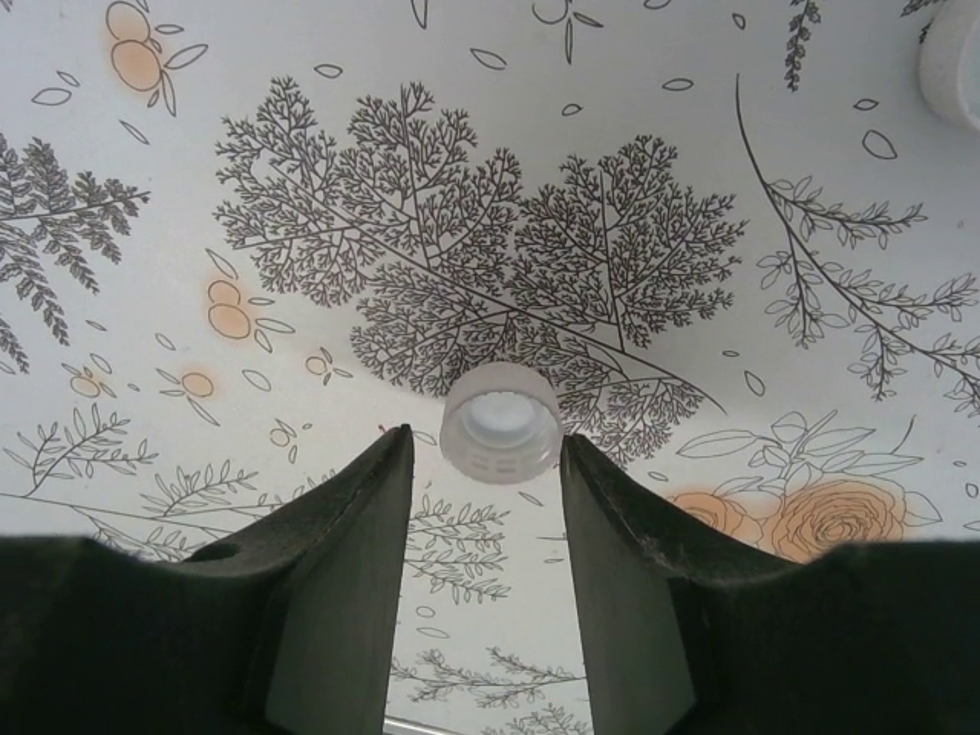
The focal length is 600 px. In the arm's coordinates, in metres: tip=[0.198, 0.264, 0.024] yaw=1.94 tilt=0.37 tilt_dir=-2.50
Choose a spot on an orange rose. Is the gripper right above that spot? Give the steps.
Orange rose: at (835, 513)
Where the gripper would land: (485, 442)
Gap right in the picture ≈ 0.100 m
Gap up in the picture ≈ -0.031 m
Picture right, in the arm's axes = (cos(yaw), sin(yaw)) = (cos(1.94), sin(1.94)) = (-0.361, 0.933)
Picture up, in the arm's axes = (-sin(yaw), cos(yaw)) = (-0.933, -0.361)
Move = gap right × picture right + gap up × picture up = 0.100 × (-0.361, 0.933) + (-0.031) × (-0.933, -0.361) = (-0.007, 0.104) m
Goal = tip + move = (0.198, 0.264) + (-0.007, 0.104) = (0.191, 0.368) m
Distance to move = √((-0.007)² + 0.104²) = 0.104 m
Lined up (within 0.02 m)? 0.104 ≥ 0.02, so no
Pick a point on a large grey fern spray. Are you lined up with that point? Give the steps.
Large grey fern spray: at (475, 262)
Where the gripper would land: (485, 442)
Gap right in the picture ≈ -0.003 m
Gap up in the picture ≈ 0.041 m
Picture right, in the arm's axes = (cos(yaw), sin(yaw)) = (cos(1.94), sin(1.94)) = (-0.361, 0.933)
Picture up, in the arm's axes = (-sin(yaw), cos(yaw)) = (-0.933, -0.361)
Move = gap right × picture right + gap up × picture up = -0.003 × (-0.361, 0.933) + 0.041 × (-0.933, -0.361) = (-0.037, -0.018) m
Goal = tip + move = (0.198, 0.264) + (-0.037, -0.018) = (0.161, 0.246) m
Distance to move = √((-0.037)² + (-0.018)²) = 0.041 m
Lined up (within 0.02 m)? 0.041 ≥ 0.02, so no
